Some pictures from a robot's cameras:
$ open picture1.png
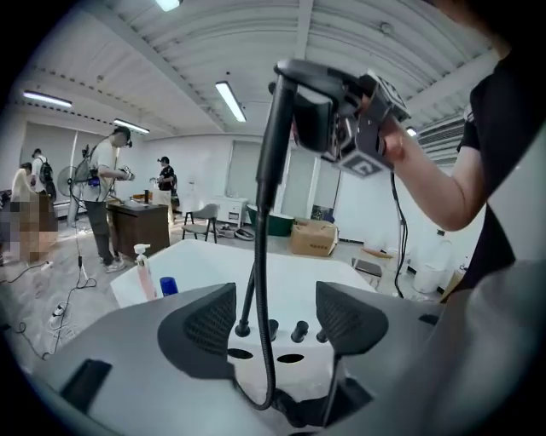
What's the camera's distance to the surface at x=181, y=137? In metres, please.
As far as I can tell, the surface at x=181, y=137 is 3.54 m from the camera.
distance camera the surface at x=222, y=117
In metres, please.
The camera is separated from the surface at x=222, y=117 by 2.77 m.
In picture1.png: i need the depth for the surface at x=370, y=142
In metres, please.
The surface at x=370, y=142 sits 0.11 m from the camera.
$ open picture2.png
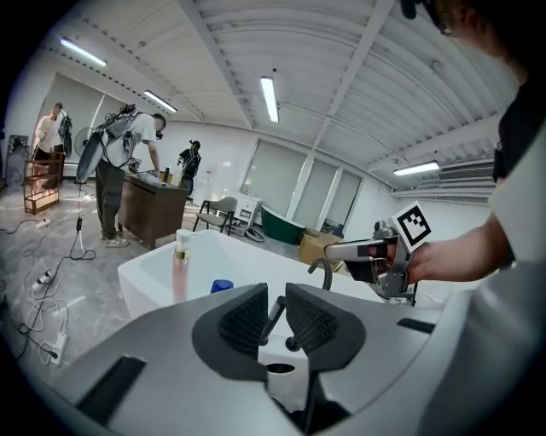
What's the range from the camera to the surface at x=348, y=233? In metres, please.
The range from the camera to the surface at x=348, y=233 is 3.72 m.
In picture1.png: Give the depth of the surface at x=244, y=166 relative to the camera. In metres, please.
The camera's distance to the surface at x=244, y=166 comes out to 3.79 m.
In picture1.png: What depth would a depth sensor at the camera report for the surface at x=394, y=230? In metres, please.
From the lens, the surface at x=394, y=230 is about 2.98 m away.
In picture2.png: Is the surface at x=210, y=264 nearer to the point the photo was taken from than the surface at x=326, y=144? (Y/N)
Y
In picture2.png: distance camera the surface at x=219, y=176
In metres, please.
The surface at x=219, y=176 has a depth from the camera of 3.86 m.
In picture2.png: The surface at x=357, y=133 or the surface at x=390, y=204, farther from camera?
Comparing how far the surface at x=357, y=133 and the surface at x=390, y=204 are from the camera, the farther is the surface at x=390, y=204.
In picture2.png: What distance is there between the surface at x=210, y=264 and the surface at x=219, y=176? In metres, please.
As the crow flies, the surface at x=210, y=264 to the surface at x=219, y=176 is 3.73 m.
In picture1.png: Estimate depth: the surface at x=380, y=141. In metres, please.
The surface at x=380, y=141 sits 0.11 m from the camera.
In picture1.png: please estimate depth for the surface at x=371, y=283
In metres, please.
The surface at x=371, y=283 has a depth from the camera of 1.51 m.
